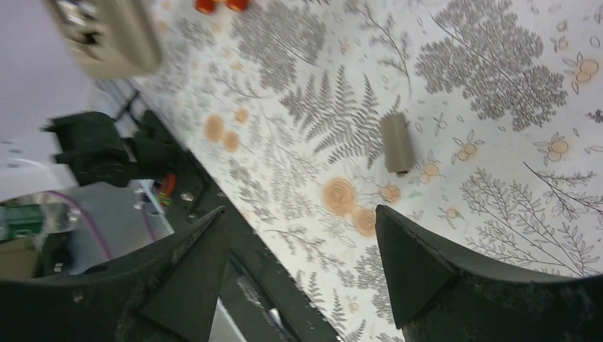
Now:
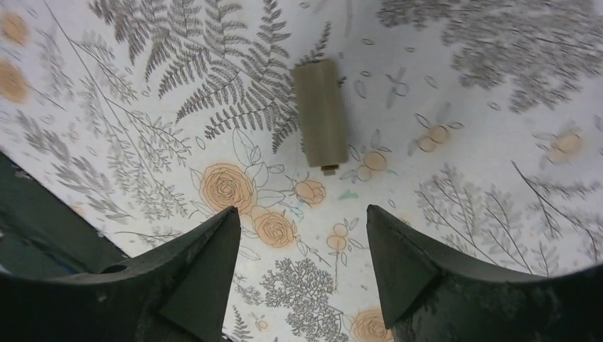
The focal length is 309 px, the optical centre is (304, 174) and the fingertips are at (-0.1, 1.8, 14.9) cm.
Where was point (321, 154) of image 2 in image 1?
[396, 165]
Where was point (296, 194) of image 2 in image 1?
[381, 196]
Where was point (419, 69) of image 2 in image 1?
[452, 112]
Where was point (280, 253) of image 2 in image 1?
[369, 241]
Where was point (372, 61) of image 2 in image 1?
[424, 111]
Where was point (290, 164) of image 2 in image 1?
[377, 176]
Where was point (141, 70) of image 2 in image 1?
[298, 128]
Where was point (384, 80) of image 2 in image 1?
[432, 121]
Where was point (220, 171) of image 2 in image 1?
[335, 183]
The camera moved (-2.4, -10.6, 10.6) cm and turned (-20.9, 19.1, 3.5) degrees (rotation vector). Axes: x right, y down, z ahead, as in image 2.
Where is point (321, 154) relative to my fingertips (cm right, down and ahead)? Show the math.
Same point in image 1: (396, 165)
Lens distortion: small
Without the rotation = (396, 165) rotated by (20.9, -19.1, -3.5) degrees = (288, 45)
Shift in y = 45 − 154 = -109 px
Pixels from centre = 45 − 174 = -129 px
Depth = (focal length × move down − pixels from centre × move ahead) / shift = (309 × (-10.6) − (-129) × 10.6) / (-109) = (-3275.4 − (-1367.4)) / (-109) = -1908 / (-109) = 17.5 cm
Right of the camera = (x − centre x) × depth / focal length = (321 − 304) × 17.5 / 309 = 1.0 cm
Down from the camera = (y − centre y) × depth / focal length = (154 − 174) × 17.5 / 309 = -1.1 cm
Offset = (right, down, depth) − fingertips = (1.0, -1.1, 17.5) − (-0.1, 1.8, 14.9) = (1.1, -2.9, 2.6) cm
Would the fingertips close on that exact spot? no
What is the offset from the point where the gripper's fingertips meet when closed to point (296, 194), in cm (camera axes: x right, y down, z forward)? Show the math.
Same point in image 1: (381, 196)
Lens distortion: small
Without the rotation = (381, 196) rotated by (20.9, -19.1, -3.5) degrees = (274, 79)
Shift in y = 79 − 194 = -115 px
Pixels from centre = 79 − 174 = -95 px
Depth = (focal length × move down − pixels from centre × move ahead) / shift = (309 × (-10.6) − (-95) × 10.6) / (-115) = (-3275.4 − (-1007)) / (-115) = -2268.4 / (-115) = 19.7 cm
Right of the camera = (x − centre x) × depth / focal length = (296 − 304) × 19.7 / 309 = -0.5 cm
Down from the camera = (y − centre y) × depth / focal length = (194 − 174) × 19.7 / 309 = 1.3 cm
Offset = (right, down, depth) − fingertips = (-0.5, 1.3, 19.7) − (-0.1, 1.8, 14.9) = (-0.4, -0.5, 4.8) cm
Would the fingertips close on that exact spot? no
